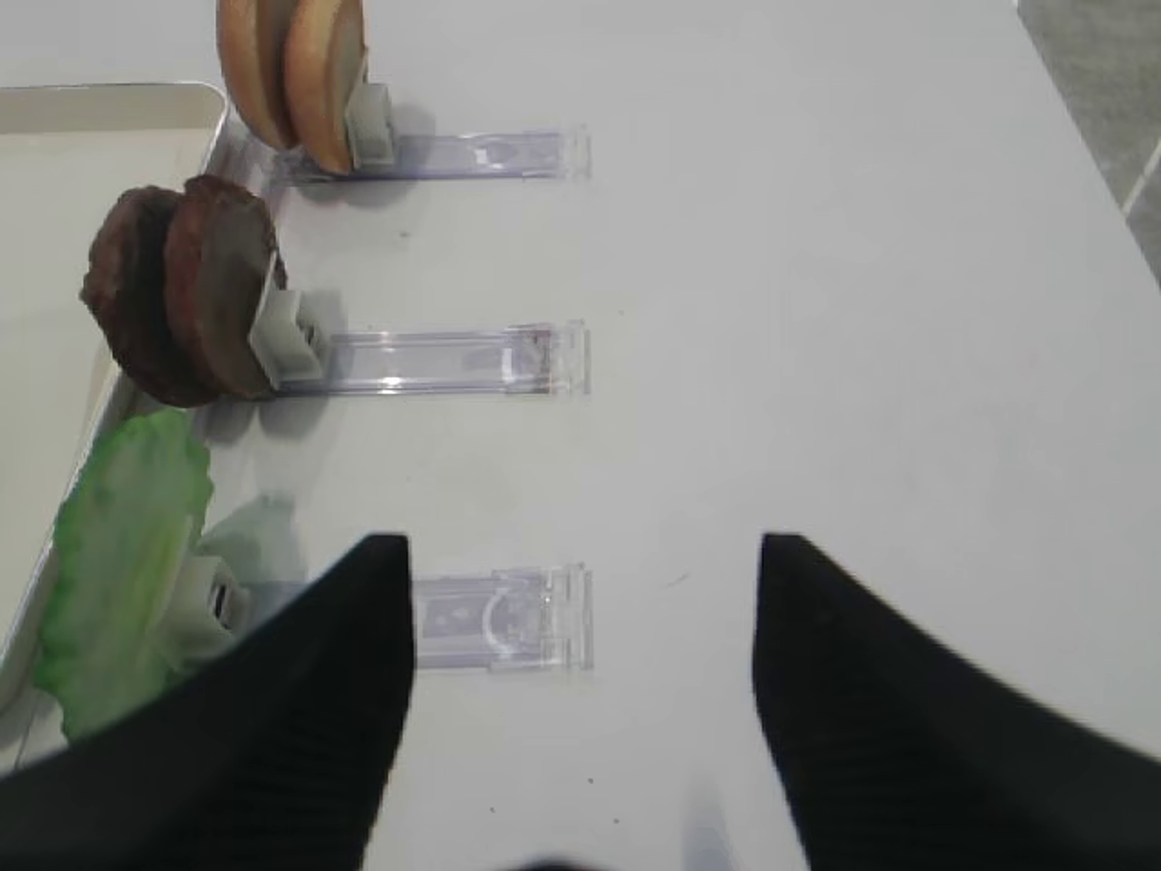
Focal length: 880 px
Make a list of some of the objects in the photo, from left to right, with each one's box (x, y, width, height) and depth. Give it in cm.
- white tray: [0, 83, 227, 625]; 50.4 cm
- brown toy meat patty: [80, 187, 138, 219]; 33.1 cm
- brown toy meat patty: [165, 176, 113, 223]; 34.4 cm
- toy burger bun: [218, 0, 81, 151]; 40.9 cm
- clear plastic rail: [245, 564, 348, 107]; 33.4 cm
- clear plastic rail: [270, 127, 321, 58]; 49.8 cm
- clear plastic rail: [278, 321, 310, 76]; 41.0 cm
- toy burger bun: [283, 0, 83, 174]; 41.3 cm

